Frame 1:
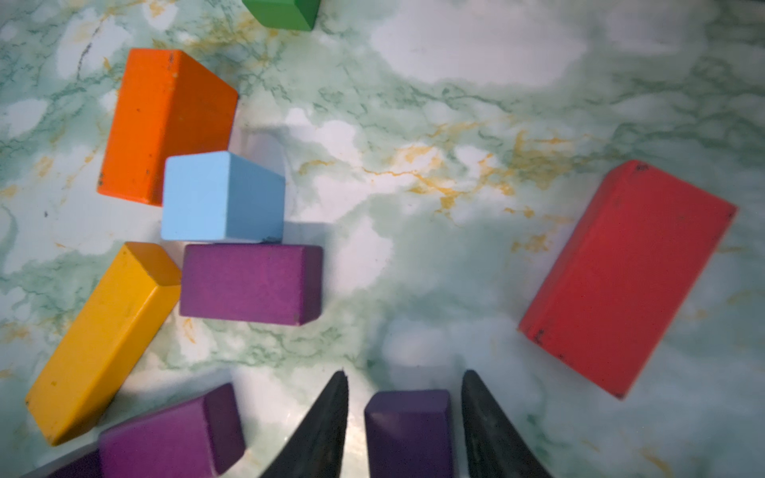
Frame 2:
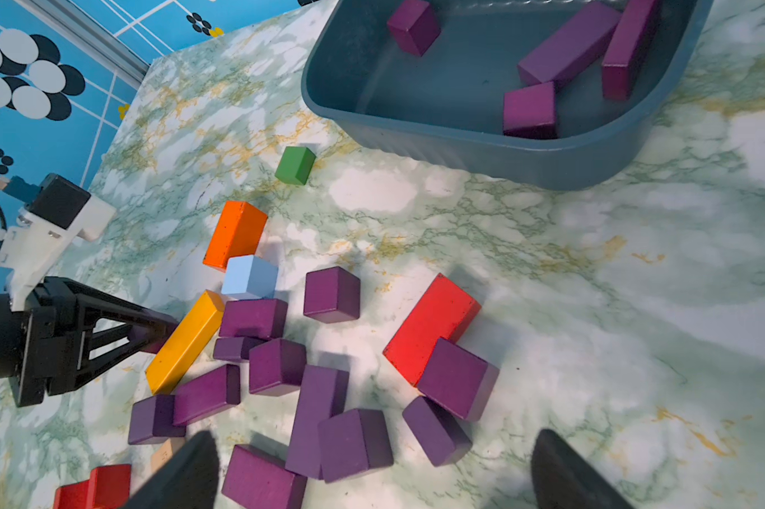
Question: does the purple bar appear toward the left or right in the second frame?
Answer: right

